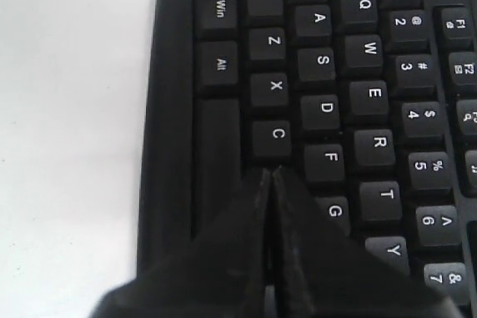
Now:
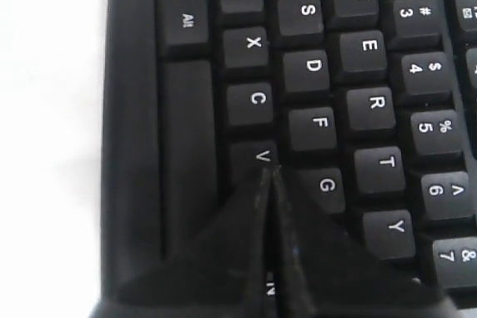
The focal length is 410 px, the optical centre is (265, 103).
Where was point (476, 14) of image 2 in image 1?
[466, 70]
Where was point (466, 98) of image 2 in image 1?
[456, 141]
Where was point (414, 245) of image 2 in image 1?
[408, 267]
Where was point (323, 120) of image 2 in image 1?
[334, 155]
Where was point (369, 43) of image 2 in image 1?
[374, 91]
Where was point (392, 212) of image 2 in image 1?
[390, 238]
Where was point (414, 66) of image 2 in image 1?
[412, 112]
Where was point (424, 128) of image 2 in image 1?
[419, 166]
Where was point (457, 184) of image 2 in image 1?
[446, 216]
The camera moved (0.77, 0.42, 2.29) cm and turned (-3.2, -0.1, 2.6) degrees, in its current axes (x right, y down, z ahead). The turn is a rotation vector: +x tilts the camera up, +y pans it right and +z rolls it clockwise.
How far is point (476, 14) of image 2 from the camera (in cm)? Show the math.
Match in image 1: (466, 70)
Lens distortion: small
With the camera's turn undone = (466, 70) rotated by (3.2, 0.1, -2.6) degrees = (466, 38)
Disparity in y = 38 − 14 = 24 px
Pixels from centre = 38 − 103 = -65 px
Depth = (focal length × move down − pixels from centre × move ahead) ÷ disparity = (410 × 0.42 − (-65) × 2.29) ÷ 24 = (172.2 − (-148.85)) ÷ 24 = 321.05 ÷ 24 = 13.4 cm
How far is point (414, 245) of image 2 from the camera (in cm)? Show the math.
Match in image 1: (408, 267)
Lens distortion: small
With the camera's turn undone = (408, 267) rotated by (3.2, 0.1, -2.6) degrees = (413, 235)
Disparity in y = 235 − 245 = -10 px
Pixels from centre = 235 − 103 = 132 px
Depth = (focal length × move down − pixels from centre × move ahead) ÷ disparity = (410 × 0.42 − 132 × 2.29) ÷ (-10) = (172.2 − 302.28) ÷ (-10) = -130.08 ÷ (-10) = 13.0 cm
